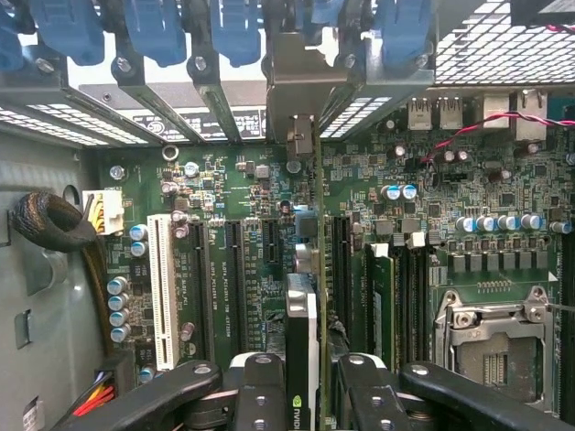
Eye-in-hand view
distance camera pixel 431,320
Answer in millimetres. Approx. 217 millimetres.
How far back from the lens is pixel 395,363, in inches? Approx. 8.2 inches.
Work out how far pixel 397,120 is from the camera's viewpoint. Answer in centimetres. Approx. 20.1 centimetres.
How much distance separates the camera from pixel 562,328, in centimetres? Approx. 22.4 centimetres.
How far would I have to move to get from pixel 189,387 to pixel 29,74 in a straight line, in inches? Approx. 3.6 inches.
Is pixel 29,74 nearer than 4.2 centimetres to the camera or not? No.
